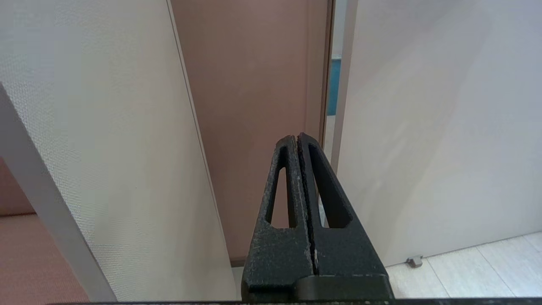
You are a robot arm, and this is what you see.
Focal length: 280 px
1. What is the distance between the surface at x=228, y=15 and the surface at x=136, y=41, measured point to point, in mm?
~318 millimetres.
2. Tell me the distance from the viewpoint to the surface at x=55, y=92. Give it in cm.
~17.2 centimetres.
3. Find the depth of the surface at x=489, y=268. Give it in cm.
~92.4 centimetres.
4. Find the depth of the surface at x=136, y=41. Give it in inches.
~12.0 inches.
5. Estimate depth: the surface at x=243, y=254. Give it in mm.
~998 millimetres.
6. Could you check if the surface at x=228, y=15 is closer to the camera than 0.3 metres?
No.
